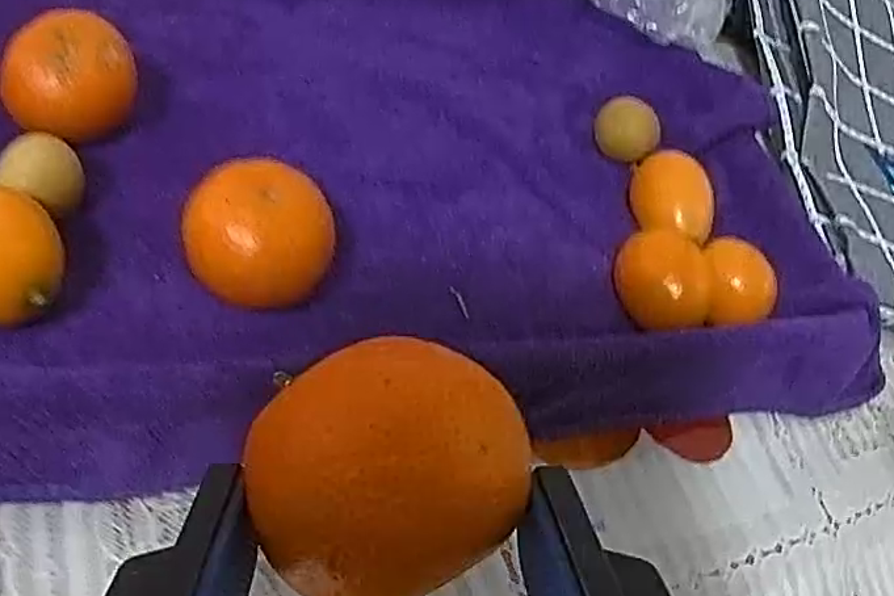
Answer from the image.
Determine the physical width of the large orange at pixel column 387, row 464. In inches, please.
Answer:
About 1.6 in.
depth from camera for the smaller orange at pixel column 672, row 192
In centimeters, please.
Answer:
About 27.3 cm.
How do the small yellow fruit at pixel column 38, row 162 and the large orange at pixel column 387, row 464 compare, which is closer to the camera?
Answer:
The large orange.
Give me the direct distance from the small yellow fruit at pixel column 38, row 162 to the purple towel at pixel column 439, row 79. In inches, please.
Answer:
About 6.5 in.
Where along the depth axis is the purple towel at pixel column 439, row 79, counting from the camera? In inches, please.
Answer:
About 12.1 in.
